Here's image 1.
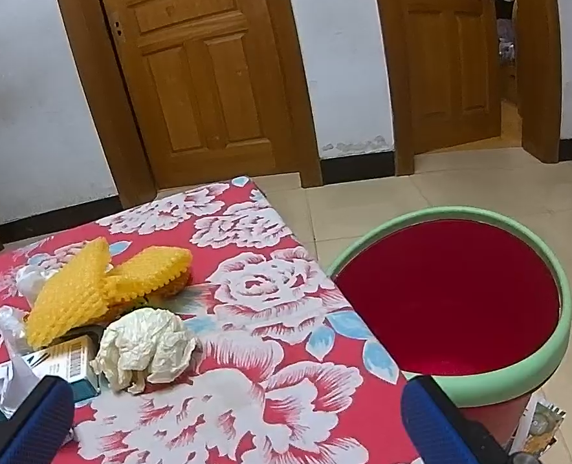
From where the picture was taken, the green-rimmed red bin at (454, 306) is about 45.8cm away.
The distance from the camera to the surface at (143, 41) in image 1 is 173.4cm.
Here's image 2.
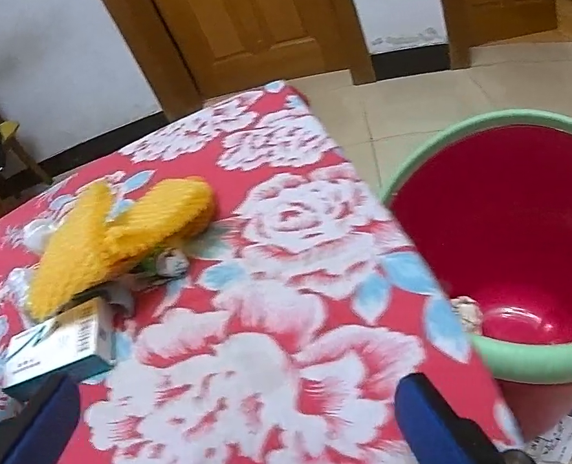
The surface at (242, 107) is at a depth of 43.7cm.
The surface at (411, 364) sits 16.9cm from the camera.
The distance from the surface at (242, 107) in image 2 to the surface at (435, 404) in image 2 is 40.2cm.
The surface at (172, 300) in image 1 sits 32.5cm from the camera.
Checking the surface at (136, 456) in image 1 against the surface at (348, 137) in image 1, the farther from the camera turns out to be the surface at (348, 137) in image 1.
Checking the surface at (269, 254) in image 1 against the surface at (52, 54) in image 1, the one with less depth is the surface at (269, 254) in image 1.
